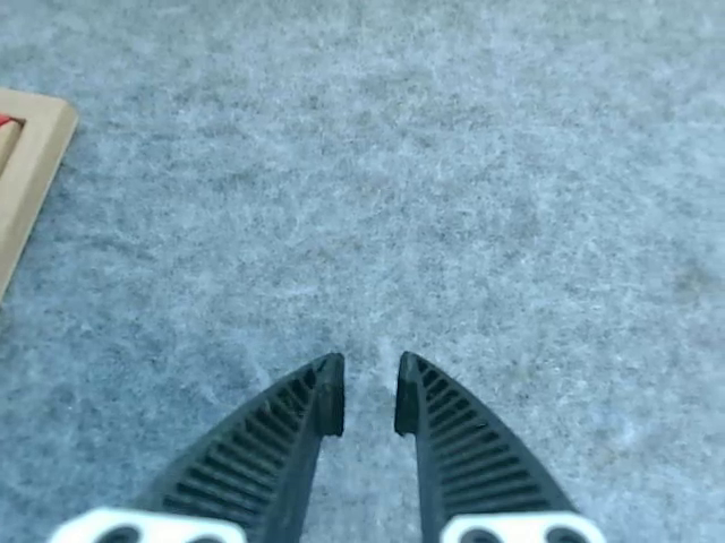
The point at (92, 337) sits 0.155 m from the camera.
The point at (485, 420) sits 0.100 m from the camera.
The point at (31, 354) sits 0.153 m from the camera.
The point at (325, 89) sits 0.186 m from the camera.
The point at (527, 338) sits 0.161 m from the camera.
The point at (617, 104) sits 0.190 m from the camera.
